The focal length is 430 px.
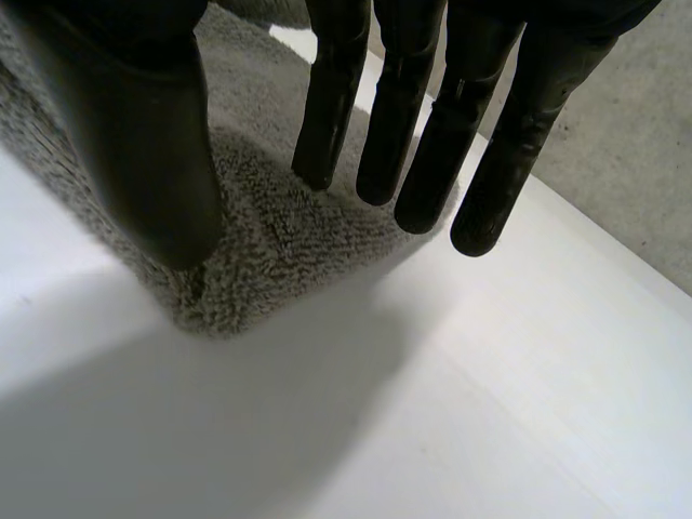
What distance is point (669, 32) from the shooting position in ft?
1.727

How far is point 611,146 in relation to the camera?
58.7 centimetres

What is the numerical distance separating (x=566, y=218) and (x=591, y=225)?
0.080m

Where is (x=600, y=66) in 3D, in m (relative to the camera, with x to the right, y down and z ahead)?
(0.350, -0.257, 0.571)

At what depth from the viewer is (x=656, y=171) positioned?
1.858 ft

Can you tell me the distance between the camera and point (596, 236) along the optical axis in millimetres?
558

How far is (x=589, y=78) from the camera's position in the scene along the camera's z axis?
581 millimetres

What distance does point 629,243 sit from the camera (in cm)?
60.2

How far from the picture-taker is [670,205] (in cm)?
56.7

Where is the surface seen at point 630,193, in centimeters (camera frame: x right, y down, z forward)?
(40.2, -8.8, 58.8)

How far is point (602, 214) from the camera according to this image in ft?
2.008

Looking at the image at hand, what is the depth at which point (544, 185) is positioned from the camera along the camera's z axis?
0.631 metres

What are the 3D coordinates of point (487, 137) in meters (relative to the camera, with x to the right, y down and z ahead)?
(0.226, -0.184, 0.663)
